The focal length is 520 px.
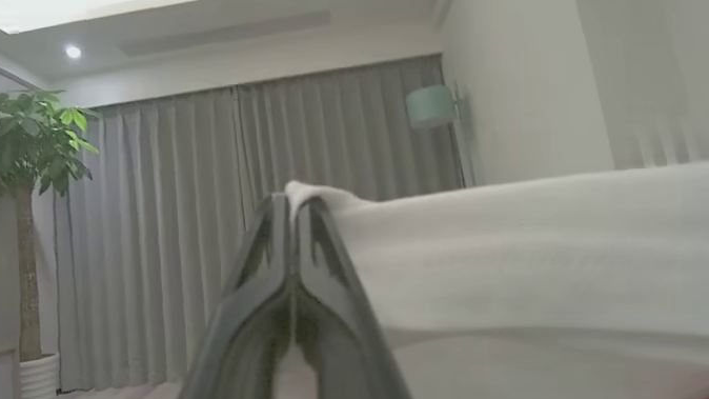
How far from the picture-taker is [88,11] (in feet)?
9.538

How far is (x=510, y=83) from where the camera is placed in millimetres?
2550

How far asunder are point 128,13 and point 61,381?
257.8cm

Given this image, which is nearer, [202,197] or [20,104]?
[20,104]

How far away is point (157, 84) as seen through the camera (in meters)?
3.639

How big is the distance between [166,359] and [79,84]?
2133mm

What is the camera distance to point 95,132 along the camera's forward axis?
3.629m

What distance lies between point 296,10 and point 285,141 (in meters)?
0.919

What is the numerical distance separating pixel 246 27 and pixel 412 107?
50.39 inches

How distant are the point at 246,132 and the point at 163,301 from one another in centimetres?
134.3

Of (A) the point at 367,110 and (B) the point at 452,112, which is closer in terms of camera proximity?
(B) the point at 452,112

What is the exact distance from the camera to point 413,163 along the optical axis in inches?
145.68

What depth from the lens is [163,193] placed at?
359.8 cm

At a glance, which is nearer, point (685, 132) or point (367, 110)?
point (685, 132)

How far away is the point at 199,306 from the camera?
351.1 cm

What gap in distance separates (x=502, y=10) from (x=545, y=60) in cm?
51.4

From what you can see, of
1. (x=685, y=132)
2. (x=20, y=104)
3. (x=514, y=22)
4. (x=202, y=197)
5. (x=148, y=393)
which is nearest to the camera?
(x=685, y=132)

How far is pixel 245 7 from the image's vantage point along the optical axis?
3186 millimetres

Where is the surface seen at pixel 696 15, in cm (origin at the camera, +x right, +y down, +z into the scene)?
(105.0, -56.9, 165.9)

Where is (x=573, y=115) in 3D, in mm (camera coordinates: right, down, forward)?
(792, -310, 1965)

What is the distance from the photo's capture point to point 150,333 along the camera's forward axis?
138.07 inches

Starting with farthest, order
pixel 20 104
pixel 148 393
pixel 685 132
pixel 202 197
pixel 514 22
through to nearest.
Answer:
pixel 202 197
pixel 148 393
pixel 20 104
pixel 514 22
pixel 685 132

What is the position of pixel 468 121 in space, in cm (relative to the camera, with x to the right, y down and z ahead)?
(71.0, -49.6, 334.5)
